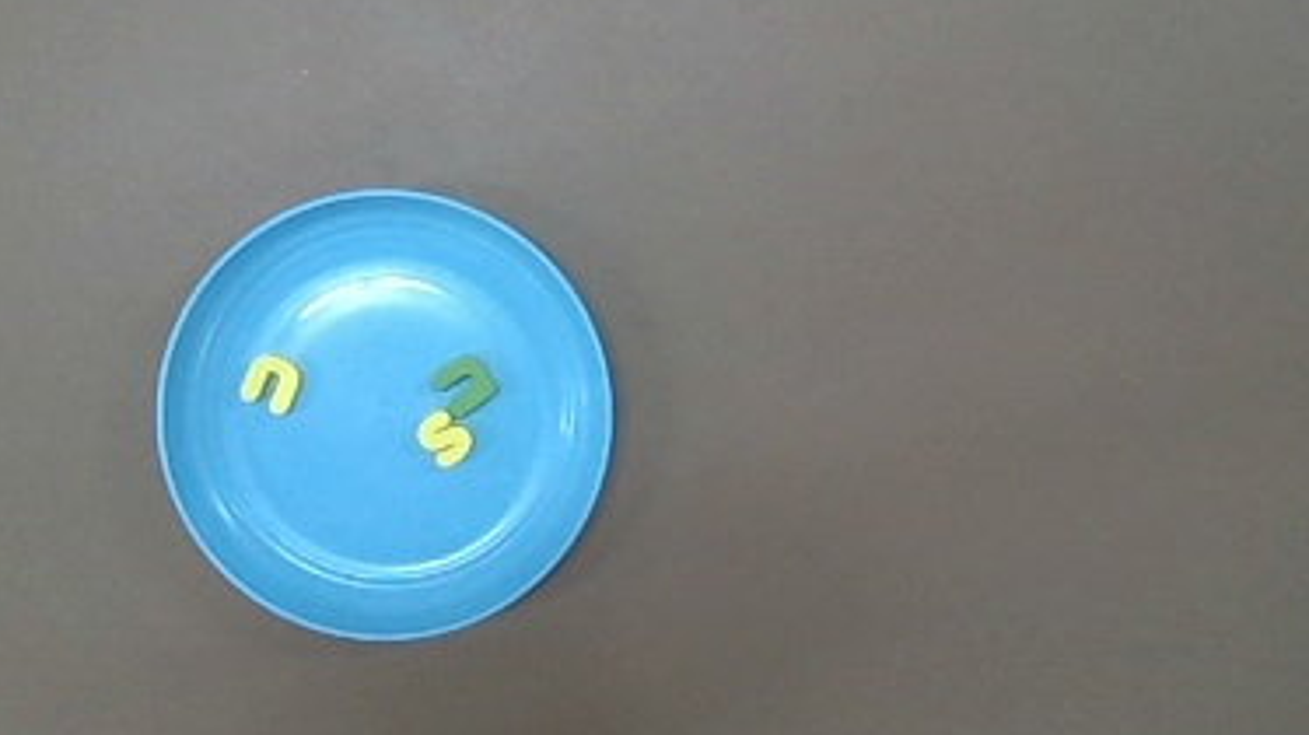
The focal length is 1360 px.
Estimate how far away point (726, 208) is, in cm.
61.7
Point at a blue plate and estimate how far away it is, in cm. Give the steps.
Pixel: (376, 502)
Endpoints: (159, 416), (610, 416)
Apparent span = 610 - 159 = 451 px
Physical span ~ 19.6 cm
Depth = focal length * physical span / apparent span = 1360 * 19.6 / 451 = 59.1 cm
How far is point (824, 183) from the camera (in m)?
0.62
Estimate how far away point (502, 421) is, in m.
0.61
